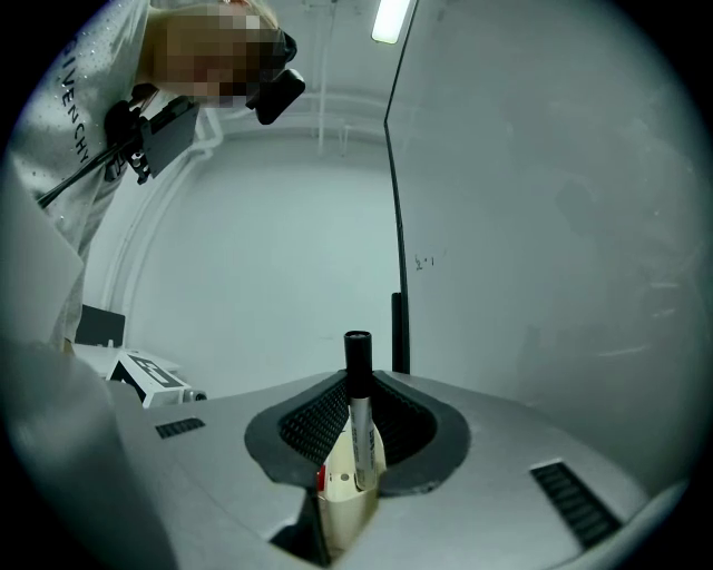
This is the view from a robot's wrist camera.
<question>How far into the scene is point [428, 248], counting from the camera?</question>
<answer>7.8 inches</answer>
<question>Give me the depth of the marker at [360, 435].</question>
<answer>3.8 inches</answer>
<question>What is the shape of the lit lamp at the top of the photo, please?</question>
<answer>Long and rectangular</answer>
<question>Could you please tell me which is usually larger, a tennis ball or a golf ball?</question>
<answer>A tennis ball</answer>
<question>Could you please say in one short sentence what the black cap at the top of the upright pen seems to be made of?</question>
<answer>It seems to be made of plastic.</answer>
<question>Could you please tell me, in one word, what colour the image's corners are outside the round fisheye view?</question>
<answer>Black</answer>
